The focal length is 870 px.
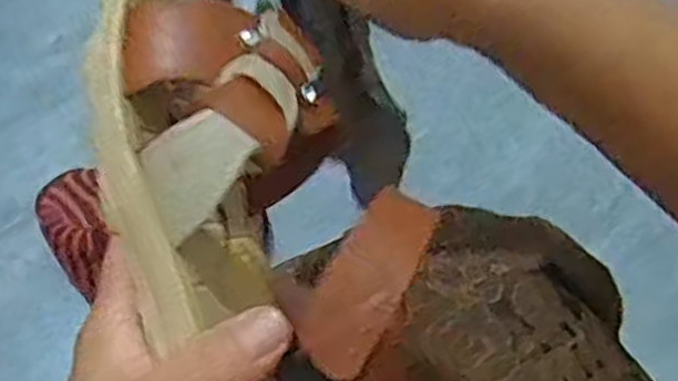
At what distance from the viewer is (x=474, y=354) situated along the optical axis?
375mm

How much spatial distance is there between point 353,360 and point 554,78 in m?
0.14

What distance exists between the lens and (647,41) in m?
0.31

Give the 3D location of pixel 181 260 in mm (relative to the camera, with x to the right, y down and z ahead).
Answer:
(-51, 23, 275)

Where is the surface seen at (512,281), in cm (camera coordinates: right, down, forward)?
(7.5, 4.0, 38.2)

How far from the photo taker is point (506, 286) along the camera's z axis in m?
0.38

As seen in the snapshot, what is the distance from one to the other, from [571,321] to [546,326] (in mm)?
16

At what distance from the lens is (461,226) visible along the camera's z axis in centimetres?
40.6

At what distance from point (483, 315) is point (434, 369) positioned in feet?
0.10

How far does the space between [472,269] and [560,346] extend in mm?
51

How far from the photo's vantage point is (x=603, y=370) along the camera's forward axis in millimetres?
399

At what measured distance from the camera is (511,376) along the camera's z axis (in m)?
0.38

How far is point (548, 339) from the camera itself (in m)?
0.38

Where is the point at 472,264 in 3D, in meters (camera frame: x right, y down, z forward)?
(0.058, 0.033, 0.385)

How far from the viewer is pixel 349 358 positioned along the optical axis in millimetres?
259

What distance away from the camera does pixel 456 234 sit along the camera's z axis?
15.66 inches
